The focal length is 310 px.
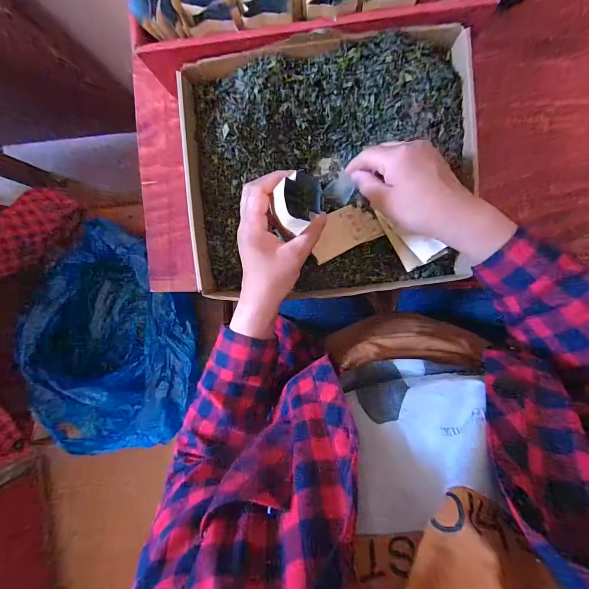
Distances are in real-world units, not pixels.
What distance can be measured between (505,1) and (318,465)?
56.8 centimetres

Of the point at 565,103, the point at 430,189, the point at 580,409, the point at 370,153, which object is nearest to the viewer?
the point at 580,409

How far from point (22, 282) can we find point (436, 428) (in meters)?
0.649

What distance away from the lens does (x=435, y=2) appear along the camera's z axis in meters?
0.315

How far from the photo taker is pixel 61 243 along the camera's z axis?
56.7 centimetres

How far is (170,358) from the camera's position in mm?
526

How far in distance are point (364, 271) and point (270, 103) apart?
23.2 centimetres

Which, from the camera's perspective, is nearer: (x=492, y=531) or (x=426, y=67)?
(x=492, y=531)

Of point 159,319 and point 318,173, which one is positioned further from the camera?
point 159,319

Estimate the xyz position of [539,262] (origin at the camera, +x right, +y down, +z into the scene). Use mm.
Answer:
(212, -28, 266)

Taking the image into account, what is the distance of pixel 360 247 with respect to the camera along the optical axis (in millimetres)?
388

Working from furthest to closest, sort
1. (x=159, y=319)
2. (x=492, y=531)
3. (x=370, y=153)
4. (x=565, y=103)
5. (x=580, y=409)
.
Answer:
(x=159, y=319) > (x=565, y=103) > (x=370, y=153) > (x=580, y=409) > (x=492, y=531)

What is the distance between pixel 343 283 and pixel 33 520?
144.8cm

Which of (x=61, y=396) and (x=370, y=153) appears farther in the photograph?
(x=61, y=396)

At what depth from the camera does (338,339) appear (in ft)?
1.456

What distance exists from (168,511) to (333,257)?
0.306 meters

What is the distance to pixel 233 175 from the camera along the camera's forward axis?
1.276 ft

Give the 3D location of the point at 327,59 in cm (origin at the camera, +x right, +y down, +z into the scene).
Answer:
(3.7, -27.0, 35.4)

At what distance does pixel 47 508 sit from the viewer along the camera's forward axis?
111.1 centimetres

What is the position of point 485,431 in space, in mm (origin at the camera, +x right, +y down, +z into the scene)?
(128, 92, 206)

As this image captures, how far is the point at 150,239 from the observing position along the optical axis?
45.5cm

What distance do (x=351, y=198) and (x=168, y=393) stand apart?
0.435 meters

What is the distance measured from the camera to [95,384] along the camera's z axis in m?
0.540
